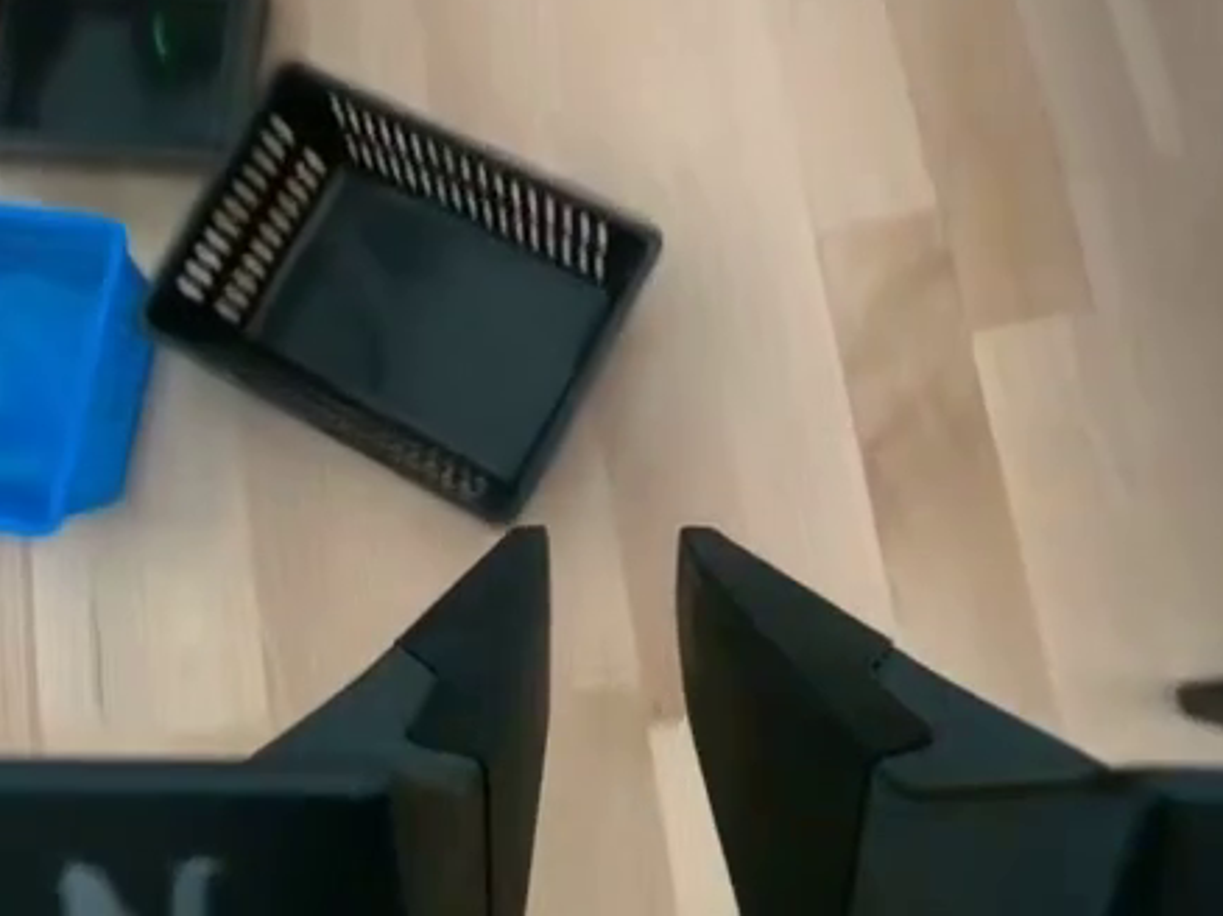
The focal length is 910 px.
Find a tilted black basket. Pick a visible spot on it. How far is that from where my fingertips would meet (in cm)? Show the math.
Where the fingertips would meet: at (615, 571), depth ~ 10.9 cm
Tilted black basket: at (403, 289), depth ~ 36.3 cm
Forward = object depth - fingertip depth = 36.3 - 10.9 = 25.4 cm
Right of the fingertips ~ -6.0 cm
Down from the fingertips ~ -6.9 cm
Distance = sqrt(forward**2 + right**2 + down**2) = sqrt(25.4**2 + (-6.0)**2 + (-6.9)**2) = 27.0 cm
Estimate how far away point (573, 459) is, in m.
0.34
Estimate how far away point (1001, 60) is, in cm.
35.1
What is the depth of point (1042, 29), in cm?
35.1
